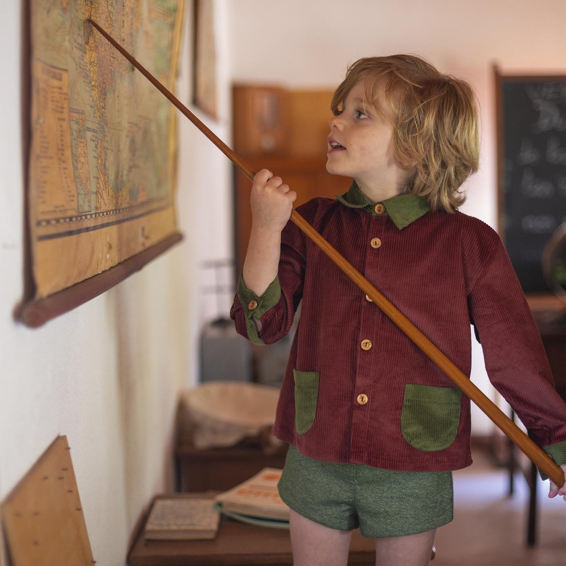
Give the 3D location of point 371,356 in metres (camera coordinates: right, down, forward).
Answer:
(0.14, 0.12, 1.07)

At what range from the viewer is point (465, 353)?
108 centimetres

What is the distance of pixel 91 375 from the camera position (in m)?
1.13

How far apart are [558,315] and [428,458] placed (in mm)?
2341

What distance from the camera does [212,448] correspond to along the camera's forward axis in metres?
2.08

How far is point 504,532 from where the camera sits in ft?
9.02

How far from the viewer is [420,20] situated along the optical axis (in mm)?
3797

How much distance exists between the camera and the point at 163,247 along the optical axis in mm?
1727

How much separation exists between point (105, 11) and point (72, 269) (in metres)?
0.47

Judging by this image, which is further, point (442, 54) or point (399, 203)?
point (442, 54)

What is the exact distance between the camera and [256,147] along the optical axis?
3.99 m

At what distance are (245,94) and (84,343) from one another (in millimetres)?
3103

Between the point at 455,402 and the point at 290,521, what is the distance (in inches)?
13.4

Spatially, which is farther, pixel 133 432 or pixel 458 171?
pixel 133 432

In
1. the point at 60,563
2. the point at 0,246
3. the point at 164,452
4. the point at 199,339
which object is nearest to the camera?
the point at 0,246

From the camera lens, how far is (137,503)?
1.50 m

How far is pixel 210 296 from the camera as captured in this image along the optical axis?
3.58 meters

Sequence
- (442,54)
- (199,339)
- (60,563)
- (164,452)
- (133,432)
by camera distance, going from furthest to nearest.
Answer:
(442,54), (199,339), (164,452), (133,432), (60,563)

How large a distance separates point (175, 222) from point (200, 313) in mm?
1031

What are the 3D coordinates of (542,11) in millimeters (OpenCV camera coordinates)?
(1418, -1484, 3758)

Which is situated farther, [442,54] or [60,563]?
[442,54]

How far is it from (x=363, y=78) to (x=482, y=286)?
0.39 metres

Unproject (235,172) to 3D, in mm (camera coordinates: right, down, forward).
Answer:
(-283, -667, 4133)
